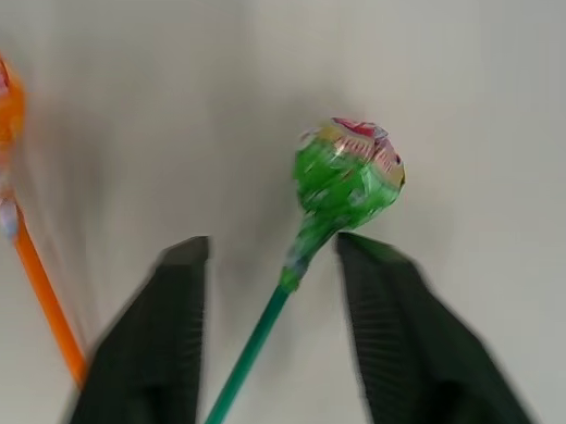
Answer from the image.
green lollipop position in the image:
(347, 176)
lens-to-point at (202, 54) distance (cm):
11.2
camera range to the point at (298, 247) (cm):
9.9
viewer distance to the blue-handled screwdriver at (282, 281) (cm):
No blue-handled screwdriver visible.
